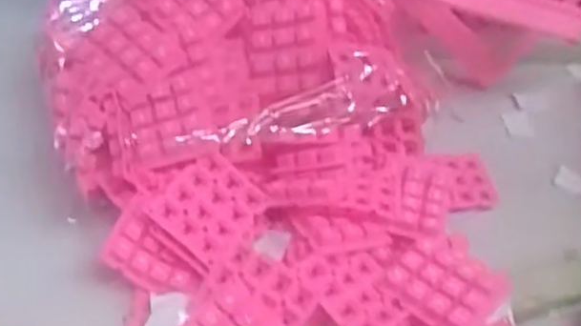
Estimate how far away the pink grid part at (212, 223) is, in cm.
39.9
